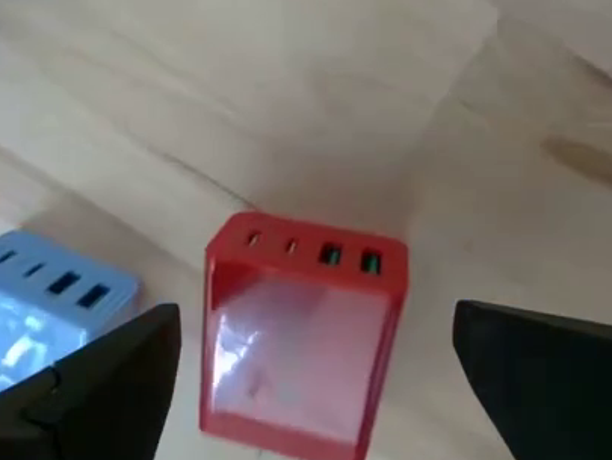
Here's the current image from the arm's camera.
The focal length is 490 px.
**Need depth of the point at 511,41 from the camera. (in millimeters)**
104 millimeters.

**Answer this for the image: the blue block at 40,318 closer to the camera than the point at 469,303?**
No.

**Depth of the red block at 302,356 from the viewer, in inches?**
4.4 inches.

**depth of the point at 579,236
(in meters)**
0.117 meters.

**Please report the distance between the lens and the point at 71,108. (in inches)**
5.0 inches.

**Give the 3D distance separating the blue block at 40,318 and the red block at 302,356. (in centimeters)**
7.1 centimeters.

